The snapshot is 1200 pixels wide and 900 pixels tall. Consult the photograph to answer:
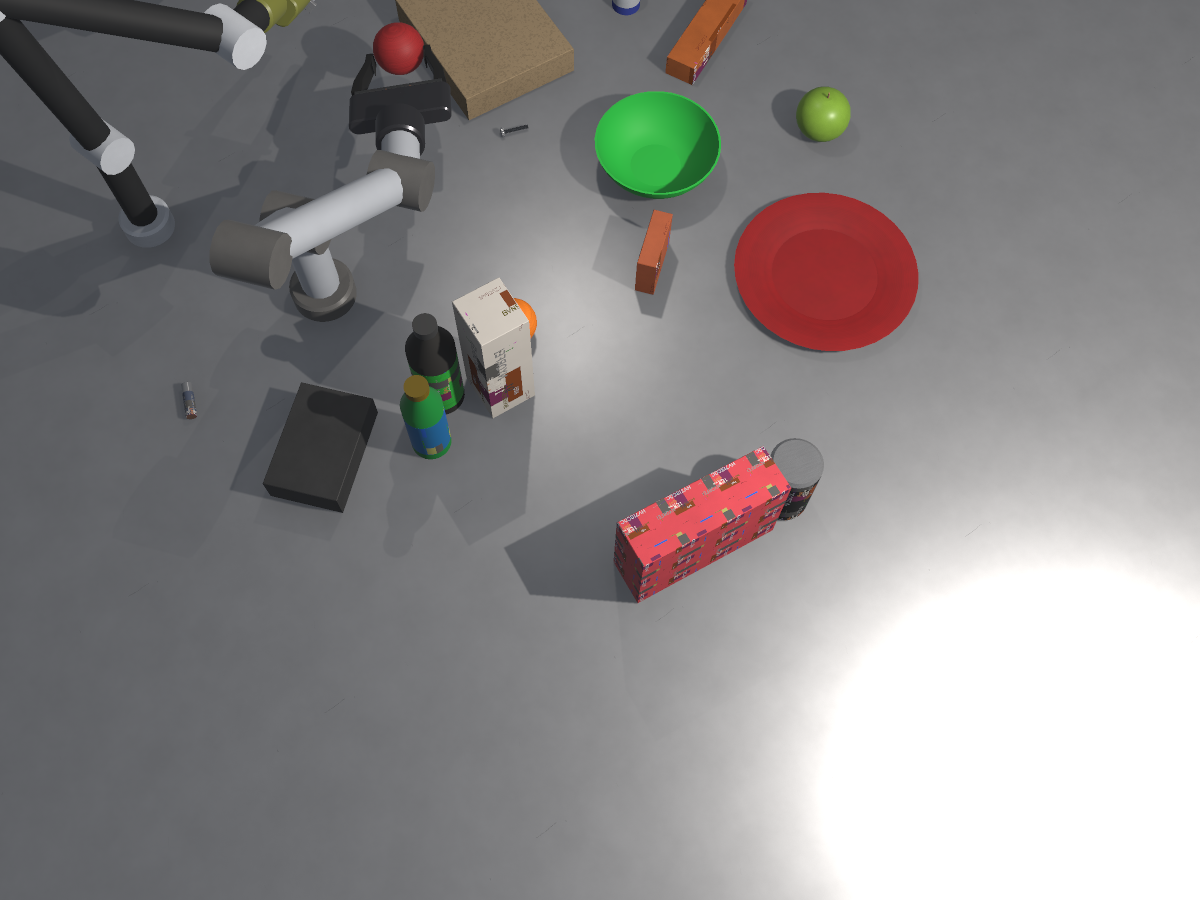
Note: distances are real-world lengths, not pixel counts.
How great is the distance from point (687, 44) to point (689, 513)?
80.3 centimetres

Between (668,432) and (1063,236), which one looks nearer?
(668,432)

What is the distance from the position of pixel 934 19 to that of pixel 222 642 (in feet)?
4.620

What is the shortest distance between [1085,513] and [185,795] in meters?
1.173

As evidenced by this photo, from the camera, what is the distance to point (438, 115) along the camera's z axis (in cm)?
163.9

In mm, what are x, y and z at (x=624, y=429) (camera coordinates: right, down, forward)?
(33, -27, 1595)

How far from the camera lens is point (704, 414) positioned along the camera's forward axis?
5.267 feet

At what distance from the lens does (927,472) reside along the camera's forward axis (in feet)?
5.175

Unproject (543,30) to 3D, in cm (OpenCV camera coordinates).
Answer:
(-8.5, -63.0, 179.9)

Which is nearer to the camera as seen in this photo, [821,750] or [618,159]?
[821,750]

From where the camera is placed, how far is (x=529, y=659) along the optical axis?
1.471 metres

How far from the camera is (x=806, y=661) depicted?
147.5 cm

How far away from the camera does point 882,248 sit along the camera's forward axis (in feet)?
5.582

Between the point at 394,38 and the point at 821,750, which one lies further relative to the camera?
the point at 394,38

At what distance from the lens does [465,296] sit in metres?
1.436

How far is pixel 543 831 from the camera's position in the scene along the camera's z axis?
4.566 ft

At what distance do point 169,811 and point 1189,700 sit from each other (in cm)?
123.0

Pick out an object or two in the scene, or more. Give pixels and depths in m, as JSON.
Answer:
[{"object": "can", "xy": [798, 473], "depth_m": 1.442}, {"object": "box", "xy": [321, 447], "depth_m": 1.530}]
